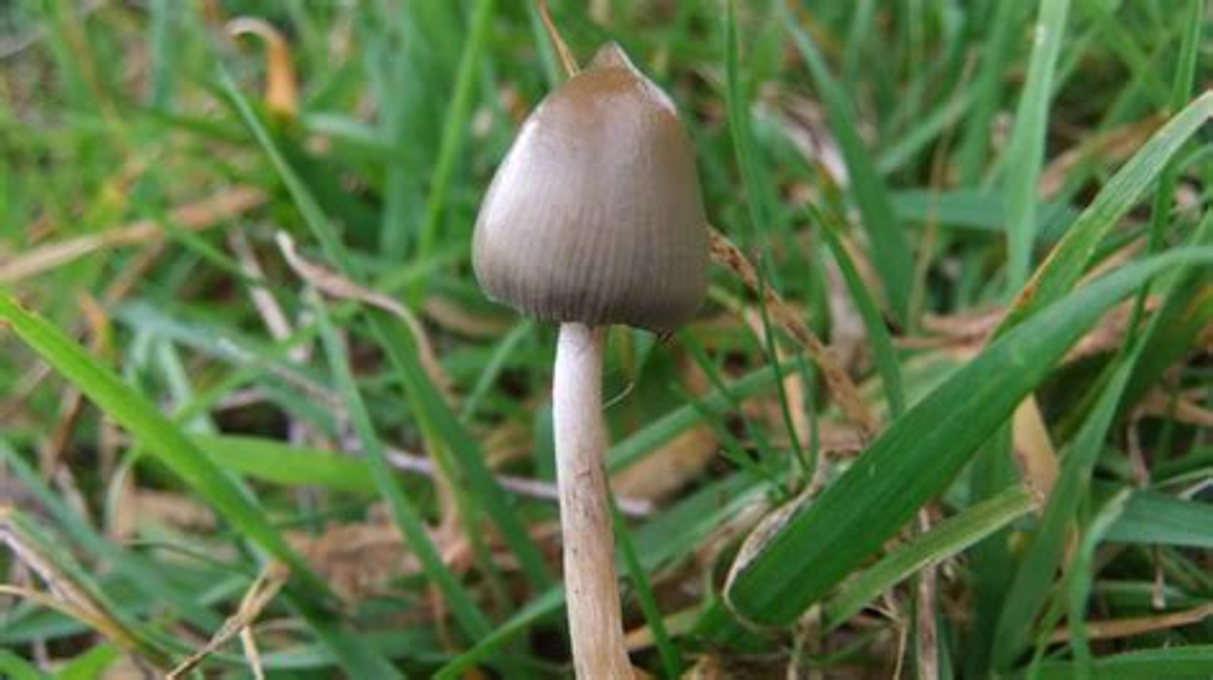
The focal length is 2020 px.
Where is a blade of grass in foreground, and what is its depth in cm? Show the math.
Position in the image: (927, 550)
Edges: (825, 612), (1027, 494)
Size in the image = sqrt((1027 - 825)^2 + (612 - 494)^2) = 234 px
Physical size ≈ 1.1 cm
Depth = focal length * physical size / size in the image = 2020 * 1.1 / 234 = 9.5 cm
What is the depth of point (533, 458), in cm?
12.7
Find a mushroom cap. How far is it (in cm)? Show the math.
Position in the image: (597, 208)
Edges: (584, 323), (615, 44)
Size in the image = sqrt((615 - 584)^2 + (323 - 44)^2) = 281 px
Physical size ≈ 1.2 cm
Depth = focal length * physical size / size in the image = 2020 * 1.2 / 281 = 8.6 cm
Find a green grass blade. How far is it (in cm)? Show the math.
Position in the image: (405, 361)
Edges: (221, 75), (543, 581)
Size in the image = sqrt((543 - 221)^2 + (581 - 75)^2) = 600 px
Physical size ≈ 3.4 cm
Depth = focal length * physical size / size in the image = 2020 * 3.4 / 600 = 11.4 cm
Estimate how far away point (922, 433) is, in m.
0.092
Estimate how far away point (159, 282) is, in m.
0.151
